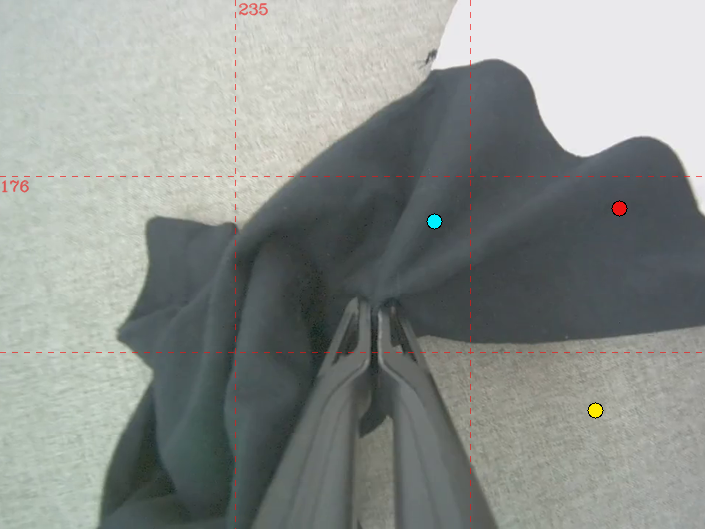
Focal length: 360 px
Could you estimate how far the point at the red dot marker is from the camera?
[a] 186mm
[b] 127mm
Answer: b
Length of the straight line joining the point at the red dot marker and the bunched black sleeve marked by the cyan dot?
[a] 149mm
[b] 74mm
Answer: b
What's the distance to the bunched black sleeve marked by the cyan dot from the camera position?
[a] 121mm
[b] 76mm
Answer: a
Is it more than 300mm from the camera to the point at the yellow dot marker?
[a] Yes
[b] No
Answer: b
